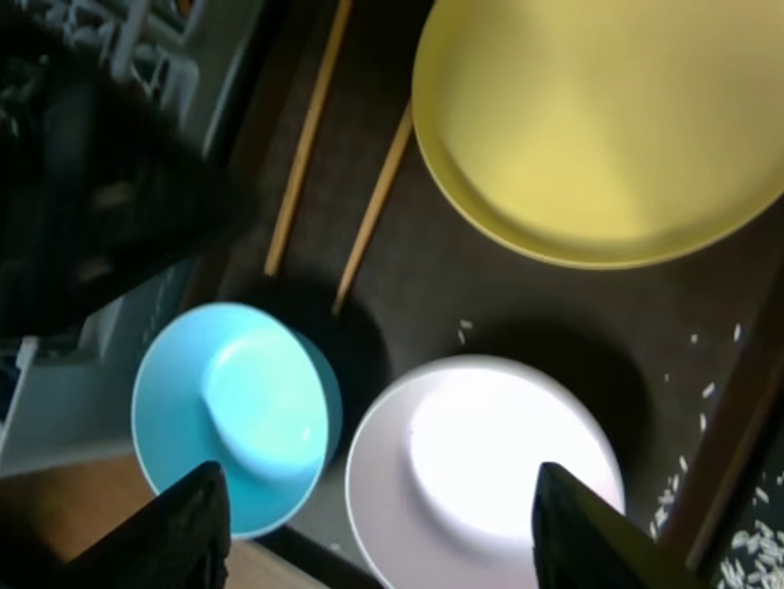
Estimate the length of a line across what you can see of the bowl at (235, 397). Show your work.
Actual size ≈ 11.6 cm
Edges: (142, 364), (322, 466)
Size in the image = √((322 − 142)² + (466 − 364)²) = 207 px
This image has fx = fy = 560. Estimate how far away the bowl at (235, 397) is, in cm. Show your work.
Distance = focal length × actual size ÷ size in the image = 560 × 11.6 ÷ 207 = 31.4 cm
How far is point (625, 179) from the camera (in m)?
0.27
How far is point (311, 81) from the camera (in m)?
0.33
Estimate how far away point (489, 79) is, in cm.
29.0
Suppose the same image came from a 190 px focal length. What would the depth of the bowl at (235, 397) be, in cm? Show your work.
Distance = focal length × actual size ÷ size in the image = 190 × 11.6 ÷ 207 = 10.6 cm
